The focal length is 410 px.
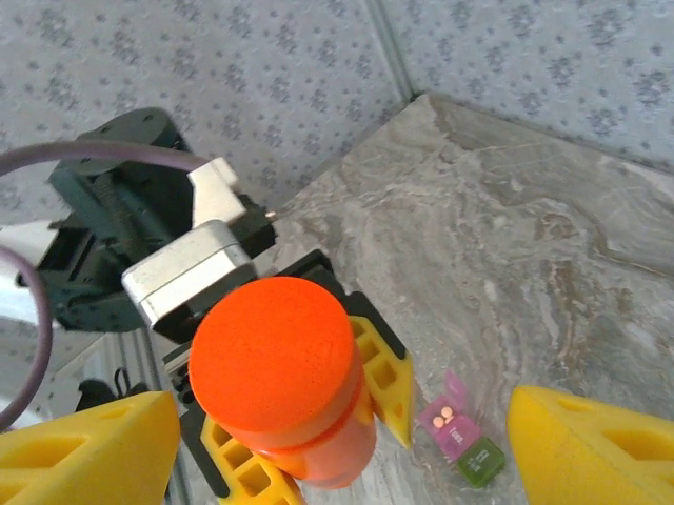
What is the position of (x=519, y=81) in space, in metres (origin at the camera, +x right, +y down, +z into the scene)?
(0.278, -0.263, 0.625)

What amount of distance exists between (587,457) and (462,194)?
1.947 ft

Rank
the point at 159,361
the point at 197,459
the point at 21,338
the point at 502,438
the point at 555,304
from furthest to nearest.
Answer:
1. the point at 21,338
2. the point at 159,361
3. the point at 555,304
4. the point at 502,438
5. the point at 197,459

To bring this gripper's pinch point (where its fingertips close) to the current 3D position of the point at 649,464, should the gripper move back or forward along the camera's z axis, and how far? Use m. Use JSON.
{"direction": "back", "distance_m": 0.034}

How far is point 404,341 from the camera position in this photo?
1.694ft

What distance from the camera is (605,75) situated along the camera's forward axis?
50.2 centimetres

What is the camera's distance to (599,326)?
1.401 feet

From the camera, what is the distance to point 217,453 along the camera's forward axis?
16.5 cm

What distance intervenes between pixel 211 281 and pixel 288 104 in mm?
715

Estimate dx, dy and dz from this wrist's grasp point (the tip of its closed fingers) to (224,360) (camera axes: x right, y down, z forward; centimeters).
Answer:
(-3.4, -0.5, 2.5)

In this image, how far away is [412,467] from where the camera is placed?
1.385 feet

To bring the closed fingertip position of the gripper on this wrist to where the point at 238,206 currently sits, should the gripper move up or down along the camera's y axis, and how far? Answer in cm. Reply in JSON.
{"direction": "up", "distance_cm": 5.4}

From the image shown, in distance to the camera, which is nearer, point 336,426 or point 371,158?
point 336,426

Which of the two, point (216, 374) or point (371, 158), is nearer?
point (216, 374)

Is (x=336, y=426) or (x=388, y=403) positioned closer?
(x=336, y=426)

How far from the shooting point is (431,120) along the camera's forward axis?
779 millimetres

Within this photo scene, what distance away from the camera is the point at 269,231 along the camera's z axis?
166 millimetres

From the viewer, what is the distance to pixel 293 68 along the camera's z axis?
762mm

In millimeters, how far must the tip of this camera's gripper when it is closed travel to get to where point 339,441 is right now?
48

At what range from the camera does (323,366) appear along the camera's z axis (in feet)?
0.38

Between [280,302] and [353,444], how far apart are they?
6.2cm

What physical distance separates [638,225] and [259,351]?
1.709 feet

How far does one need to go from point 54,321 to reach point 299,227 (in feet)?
1.65

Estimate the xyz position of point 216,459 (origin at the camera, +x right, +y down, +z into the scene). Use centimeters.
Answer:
(-4.9, 8.3, 16.4)

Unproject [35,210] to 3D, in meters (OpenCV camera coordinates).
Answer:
(-0.490, -0.068, 0.658)

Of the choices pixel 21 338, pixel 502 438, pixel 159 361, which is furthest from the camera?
pixel 21 338

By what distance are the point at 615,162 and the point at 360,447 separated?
56.3 cm
